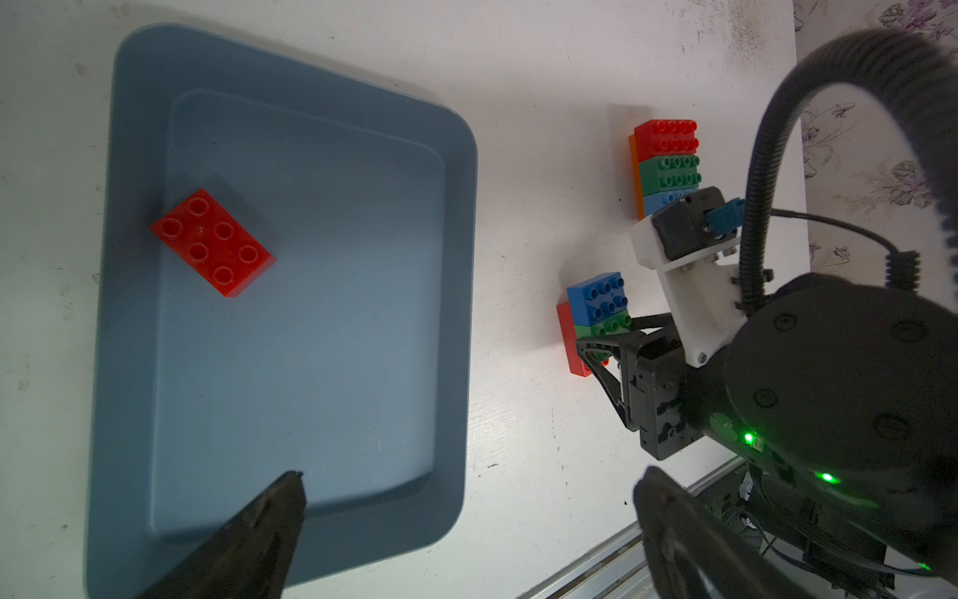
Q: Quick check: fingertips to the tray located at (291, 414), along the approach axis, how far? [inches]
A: About 3.9 in, forward only.
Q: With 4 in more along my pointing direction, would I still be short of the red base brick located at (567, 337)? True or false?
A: True
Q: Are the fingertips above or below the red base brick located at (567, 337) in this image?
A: In the image, the fingertips are below the red base brick located at (567, 337).
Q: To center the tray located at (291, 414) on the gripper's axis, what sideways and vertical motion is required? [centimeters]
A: To line the gripper up with the tray located at (291, 414) in its own frame, it should move 11.8 cm left and 7.5 cm down.
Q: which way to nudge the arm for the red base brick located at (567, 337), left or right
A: For the red base brick located at (567, 337), it's right.
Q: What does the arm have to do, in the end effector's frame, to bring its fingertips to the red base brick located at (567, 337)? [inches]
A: The TCP reaches the red base brick located at (567, 337) after a tool-frame translation of 3.4 in right, 3.4 in down and 7.8 in forward.
